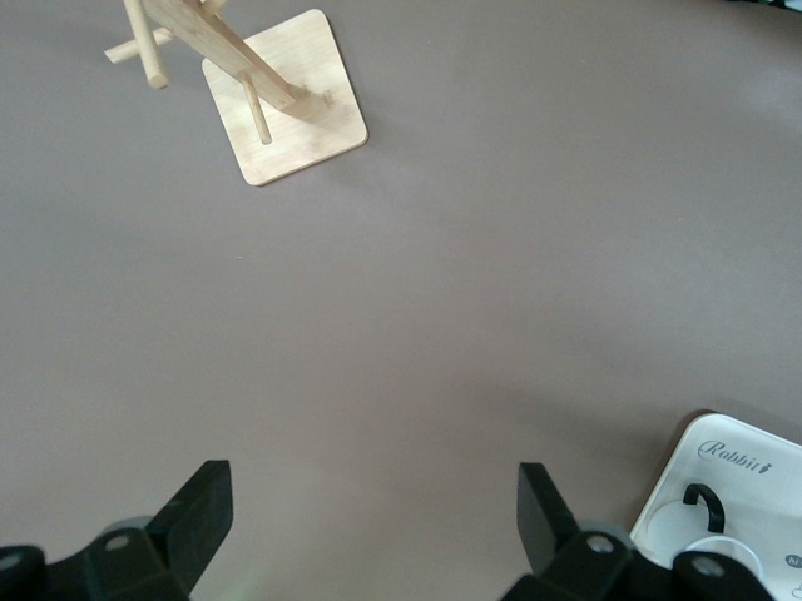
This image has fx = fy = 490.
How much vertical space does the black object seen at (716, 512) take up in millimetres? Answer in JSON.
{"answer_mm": 80}

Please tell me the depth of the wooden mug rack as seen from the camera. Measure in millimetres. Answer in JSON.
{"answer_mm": 557}

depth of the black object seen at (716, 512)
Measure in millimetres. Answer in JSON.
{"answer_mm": 532}

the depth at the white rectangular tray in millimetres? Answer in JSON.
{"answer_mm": 596}

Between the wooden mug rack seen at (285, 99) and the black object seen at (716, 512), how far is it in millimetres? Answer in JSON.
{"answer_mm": 672}

